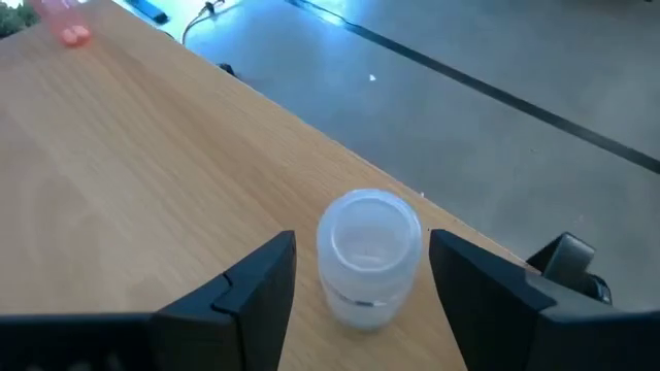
<question>depth from camera for point (275, 75)</question>
<answer>1.66 metres.</answer>
<question>Estimate depth: point (622, 289).</question>
<answer>1.03 metres.</answer>
<question>what depth is point (501, 69) at</question>
<answer>1.63 metres.</answer>
<question>Tell me whether point (246, 140) is closer to the camera than point (486, 92). Return a boolean.</question>
<answer>True</answer>
